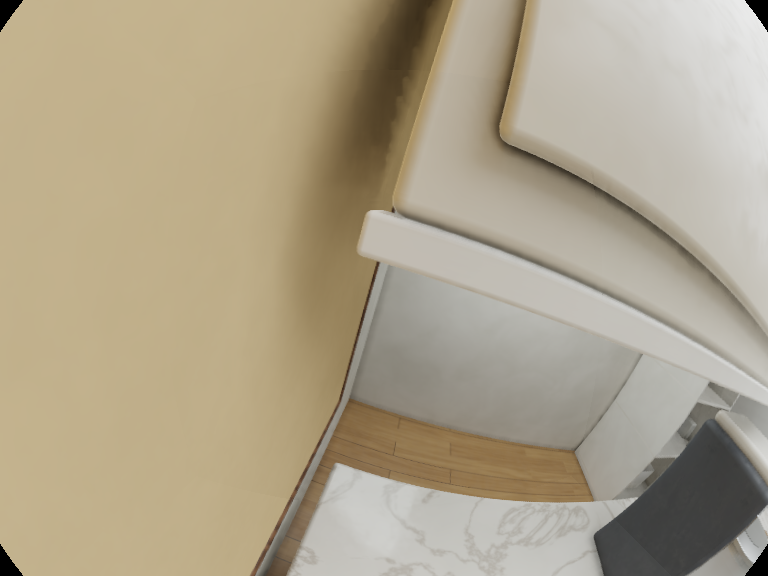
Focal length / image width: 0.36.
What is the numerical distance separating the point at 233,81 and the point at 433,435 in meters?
2.351

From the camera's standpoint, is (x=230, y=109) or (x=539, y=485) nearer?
(x=230, y=109)

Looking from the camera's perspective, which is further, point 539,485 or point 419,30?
point 539,485

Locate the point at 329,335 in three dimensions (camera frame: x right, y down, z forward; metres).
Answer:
(-0.081, 0.071, 0.405)

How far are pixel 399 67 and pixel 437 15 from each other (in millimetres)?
243

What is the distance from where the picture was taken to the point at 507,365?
73.50 inches

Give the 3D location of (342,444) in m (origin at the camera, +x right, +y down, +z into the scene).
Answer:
(-0.288, 1.086, 1.708)

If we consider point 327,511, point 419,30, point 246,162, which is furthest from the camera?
point 327,511

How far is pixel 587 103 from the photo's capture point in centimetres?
8.4

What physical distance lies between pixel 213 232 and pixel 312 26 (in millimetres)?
120

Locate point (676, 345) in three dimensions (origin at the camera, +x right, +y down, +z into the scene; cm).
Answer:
(21.4, 4.2, 11.9)

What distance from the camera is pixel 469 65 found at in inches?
4.09

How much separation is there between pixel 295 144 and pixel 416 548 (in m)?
0.773

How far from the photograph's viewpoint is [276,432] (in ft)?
0.895

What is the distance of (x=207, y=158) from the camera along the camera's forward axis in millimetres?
84

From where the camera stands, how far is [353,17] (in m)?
0.125

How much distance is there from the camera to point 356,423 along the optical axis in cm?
193.7

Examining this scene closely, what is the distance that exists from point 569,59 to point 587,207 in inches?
3.03

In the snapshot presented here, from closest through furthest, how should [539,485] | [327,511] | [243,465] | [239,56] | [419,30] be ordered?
[239,56]
[243,465]
[419,30]
[327,511]
[539,485]

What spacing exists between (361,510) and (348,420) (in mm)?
1504

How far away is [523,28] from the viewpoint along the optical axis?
0.081 meters

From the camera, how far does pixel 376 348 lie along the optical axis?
200.2cm

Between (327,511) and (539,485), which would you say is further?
(539,485)
